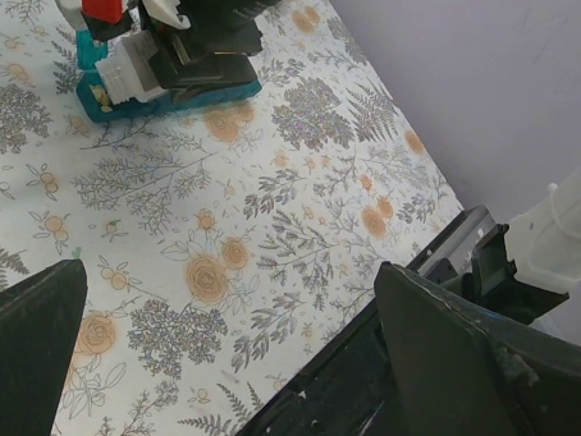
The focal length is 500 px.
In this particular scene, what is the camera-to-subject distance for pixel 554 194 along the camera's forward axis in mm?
448

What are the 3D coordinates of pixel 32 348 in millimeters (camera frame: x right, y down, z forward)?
(-58, 29, 107)

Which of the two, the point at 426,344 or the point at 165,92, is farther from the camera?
the point at 165,92

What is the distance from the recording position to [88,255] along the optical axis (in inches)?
13.58

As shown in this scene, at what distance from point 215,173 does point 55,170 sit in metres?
0.151

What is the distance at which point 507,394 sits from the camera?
0.273 feet

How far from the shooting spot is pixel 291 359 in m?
0.430

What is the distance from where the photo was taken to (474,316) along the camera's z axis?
0.104 m

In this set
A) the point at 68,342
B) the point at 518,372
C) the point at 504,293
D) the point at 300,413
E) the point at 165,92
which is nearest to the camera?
the point at 518,372

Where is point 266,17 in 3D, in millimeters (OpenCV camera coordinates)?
(-31, -259, 643)

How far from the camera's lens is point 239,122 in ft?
1.697

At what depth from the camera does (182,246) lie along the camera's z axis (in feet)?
1.322

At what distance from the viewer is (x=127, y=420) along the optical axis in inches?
12.43

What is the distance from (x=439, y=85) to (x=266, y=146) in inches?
14.68

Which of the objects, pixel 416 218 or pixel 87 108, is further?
pixel 416 218

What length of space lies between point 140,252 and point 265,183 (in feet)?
0.554

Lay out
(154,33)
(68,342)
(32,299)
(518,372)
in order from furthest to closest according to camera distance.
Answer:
(154,33)
(68,342)
(32,299)
(518,372)

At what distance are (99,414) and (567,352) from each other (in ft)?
0.958

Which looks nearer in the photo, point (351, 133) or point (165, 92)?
point (165, 92)

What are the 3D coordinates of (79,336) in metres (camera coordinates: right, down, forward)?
(-0.138, 0.078, 0.316)

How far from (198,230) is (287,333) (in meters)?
0.118

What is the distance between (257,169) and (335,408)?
235 millimetres

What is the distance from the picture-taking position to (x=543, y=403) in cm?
7.4
